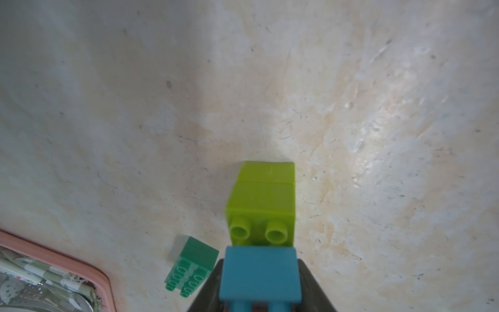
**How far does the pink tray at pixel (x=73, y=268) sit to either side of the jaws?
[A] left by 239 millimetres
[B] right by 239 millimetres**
A

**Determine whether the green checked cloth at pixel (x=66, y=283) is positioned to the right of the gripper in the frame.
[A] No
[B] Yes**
A

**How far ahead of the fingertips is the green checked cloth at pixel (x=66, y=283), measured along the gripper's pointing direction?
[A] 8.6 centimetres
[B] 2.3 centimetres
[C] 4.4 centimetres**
A

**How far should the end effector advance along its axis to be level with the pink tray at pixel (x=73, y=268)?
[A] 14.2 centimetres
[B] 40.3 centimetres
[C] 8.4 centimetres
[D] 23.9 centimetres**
C

